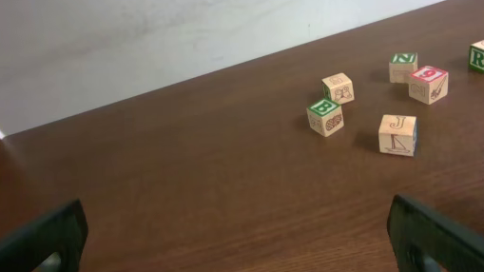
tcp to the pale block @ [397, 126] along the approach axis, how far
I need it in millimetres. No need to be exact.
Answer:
~193 millimeters
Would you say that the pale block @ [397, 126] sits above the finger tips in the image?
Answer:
yes
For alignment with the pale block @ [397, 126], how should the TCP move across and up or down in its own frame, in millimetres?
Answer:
right 157 millimeters / down 81 millimeters
